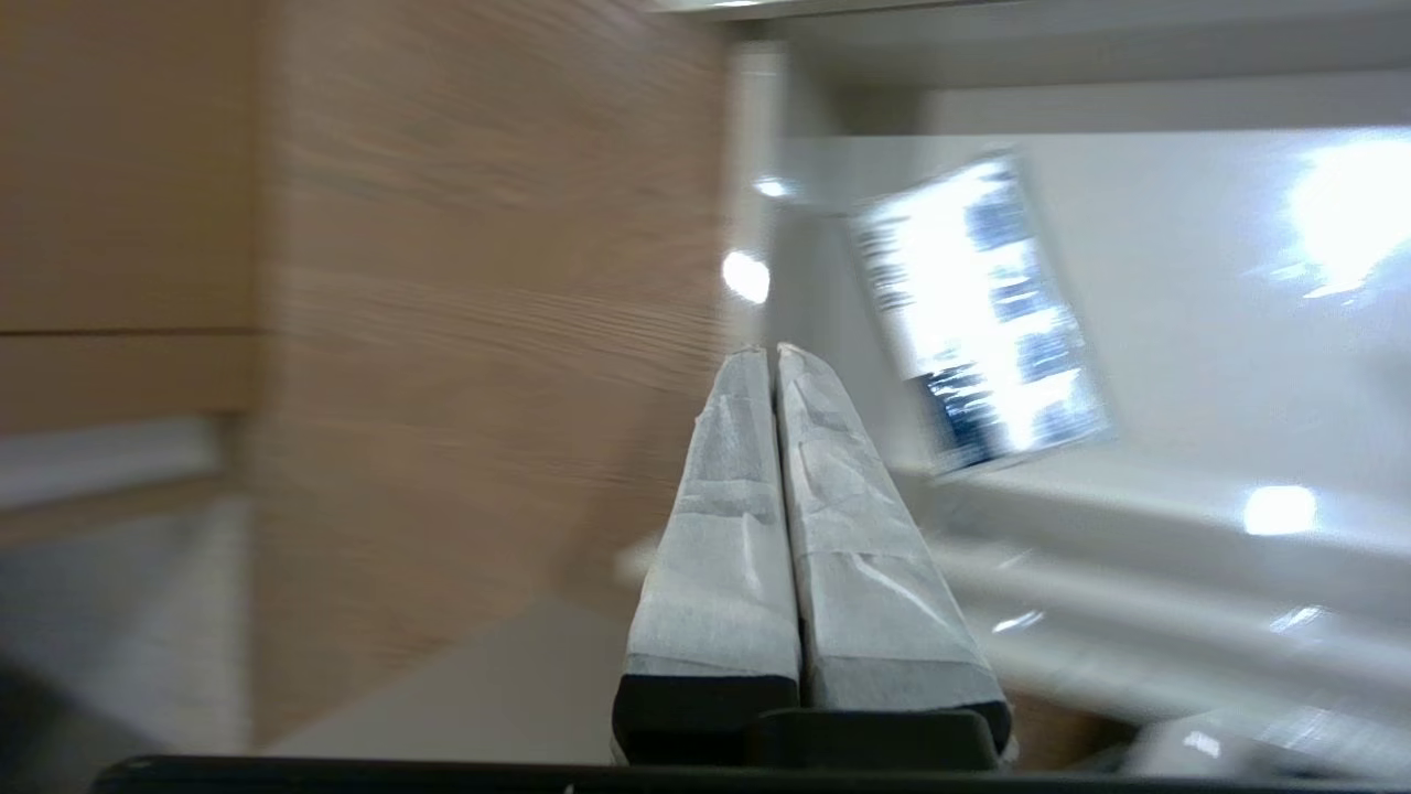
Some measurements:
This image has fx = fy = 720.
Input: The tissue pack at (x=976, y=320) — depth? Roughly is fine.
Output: 46 cm
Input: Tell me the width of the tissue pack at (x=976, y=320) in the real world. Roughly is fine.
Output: 11 cm
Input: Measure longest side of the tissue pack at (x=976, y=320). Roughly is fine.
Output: 19 cm
